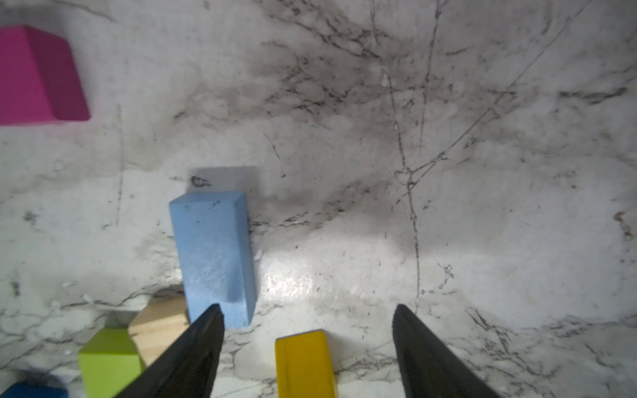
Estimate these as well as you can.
**When the yellow cube located at <304, 364> is moved to the tan cube located at <160, 324>, does it go right or left in the photo?**
Left

**Judging by the picture, is the gripper right of the light blue brick located at <209, 216> or left of it?**
Right

**For reaching the light blue brick located at <209, 216>, does the tan cube located at <160, 324> go up or down in the picture?**
Up

**Direction in the image for moving the light blue brick located at <209, 216> to the yellow cube located at <304, 364>? Answer up or down.**
Down

